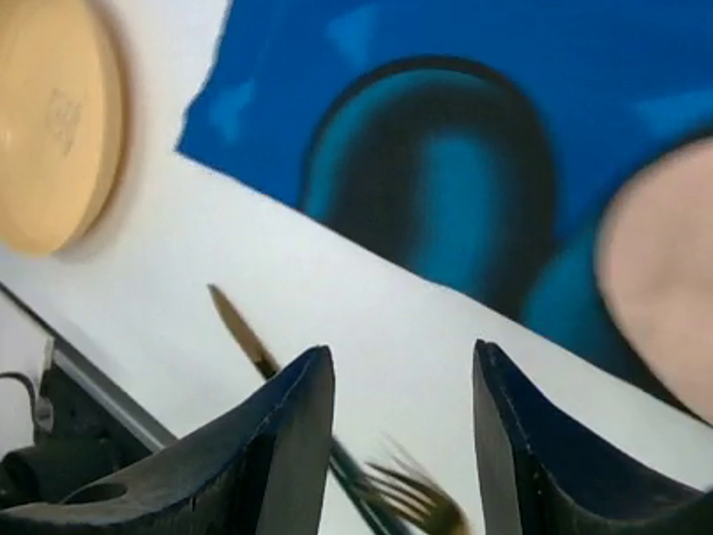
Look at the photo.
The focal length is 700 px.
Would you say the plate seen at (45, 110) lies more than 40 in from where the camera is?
No
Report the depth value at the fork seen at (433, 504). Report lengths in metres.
0.325 m
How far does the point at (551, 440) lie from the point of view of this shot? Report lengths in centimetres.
9.0 cm
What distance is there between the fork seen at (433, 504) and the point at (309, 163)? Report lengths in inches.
7.2 in
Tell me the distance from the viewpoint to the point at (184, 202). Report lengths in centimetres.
44.3 cm
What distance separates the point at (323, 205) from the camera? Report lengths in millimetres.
365 mm
